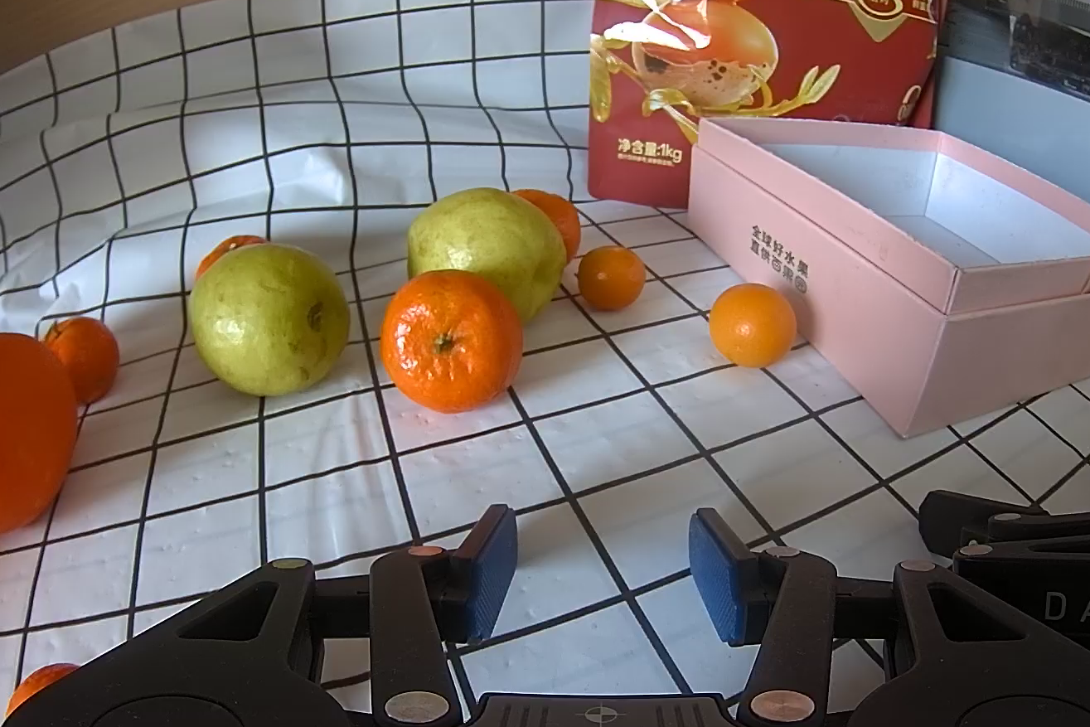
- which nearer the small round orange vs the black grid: black grid
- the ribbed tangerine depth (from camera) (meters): 0.193
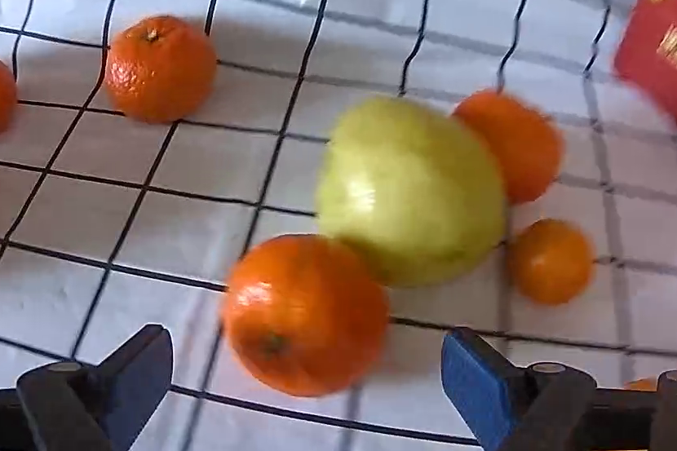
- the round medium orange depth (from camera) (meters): 0.156
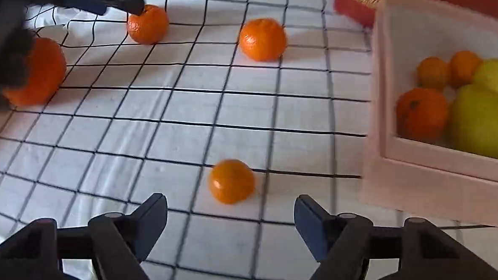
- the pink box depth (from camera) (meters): 0.149
